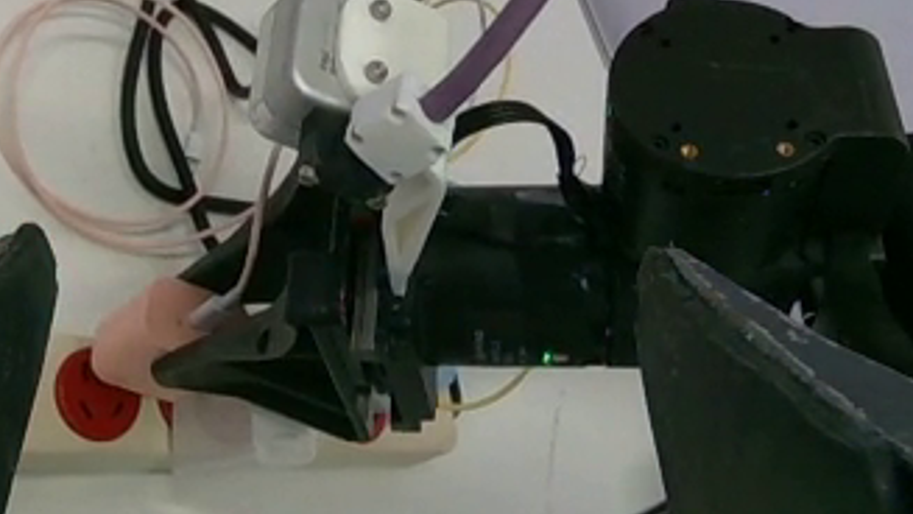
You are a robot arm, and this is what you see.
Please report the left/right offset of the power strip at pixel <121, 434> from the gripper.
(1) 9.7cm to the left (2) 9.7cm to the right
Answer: (1) 9.7cm to the left
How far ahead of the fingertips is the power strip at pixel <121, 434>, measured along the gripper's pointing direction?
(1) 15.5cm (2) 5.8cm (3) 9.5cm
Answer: (3) 9.5cm
